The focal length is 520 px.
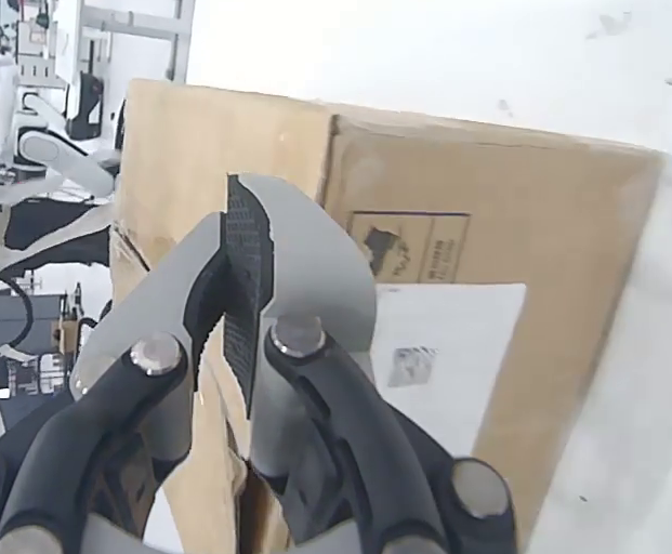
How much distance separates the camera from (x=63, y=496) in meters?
0.06

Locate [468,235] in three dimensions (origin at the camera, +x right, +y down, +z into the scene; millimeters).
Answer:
(42, -14, 181)

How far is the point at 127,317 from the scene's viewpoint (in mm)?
92

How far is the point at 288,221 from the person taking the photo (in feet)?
0.34

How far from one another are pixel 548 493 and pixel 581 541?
0.078 ft

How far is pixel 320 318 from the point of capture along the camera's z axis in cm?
9.7

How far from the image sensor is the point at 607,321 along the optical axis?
0.819 feet

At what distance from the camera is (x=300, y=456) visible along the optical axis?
9.1 cm

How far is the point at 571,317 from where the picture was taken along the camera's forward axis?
23.3cm

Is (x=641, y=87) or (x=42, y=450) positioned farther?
(x=641, y=87)

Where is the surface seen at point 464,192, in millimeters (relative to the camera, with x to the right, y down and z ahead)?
(40, -27, 172)

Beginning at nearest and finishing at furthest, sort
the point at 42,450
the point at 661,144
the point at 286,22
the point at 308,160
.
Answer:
the point at 42,450 → the point at 308,160 → the point at 661,144 → the point at 286,22

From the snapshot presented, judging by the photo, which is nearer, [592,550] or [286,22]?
[592,550]

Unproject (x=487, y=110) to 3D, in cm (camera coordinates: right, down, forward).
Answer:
(8.2, -9.2, 29.6)

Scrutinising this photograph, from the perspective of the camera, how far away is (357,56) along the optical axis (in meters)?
0.39

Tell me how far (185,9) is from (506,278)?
9.491 ft

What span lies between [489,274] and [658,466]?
0.12 meters

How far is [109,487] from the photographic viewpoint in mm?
72

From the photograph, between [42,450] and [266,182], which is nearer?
[42,450]

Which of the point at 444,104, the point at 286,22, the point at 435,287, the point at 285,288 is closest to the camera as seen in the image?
the point at 285,288

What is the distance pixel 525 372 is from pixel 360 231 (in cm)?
11.3

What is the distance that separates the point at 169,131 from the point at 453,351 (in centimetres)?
17.8

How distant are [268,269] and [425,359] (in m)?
0.11
